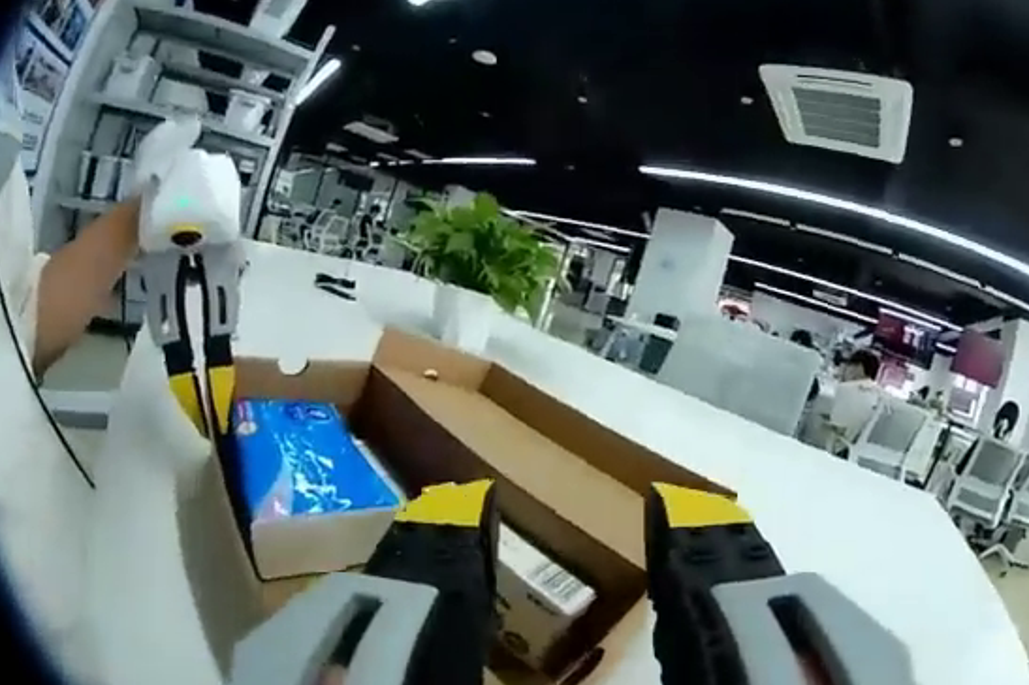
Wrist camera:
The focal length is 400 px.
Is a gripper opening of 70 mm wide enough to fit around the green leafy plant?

No

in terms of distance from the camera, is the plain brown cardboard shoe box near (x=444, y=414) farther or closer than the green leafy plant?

Closer

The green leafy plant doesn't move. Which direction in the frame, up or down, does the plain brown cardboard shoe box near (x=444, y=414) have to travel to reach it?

Up

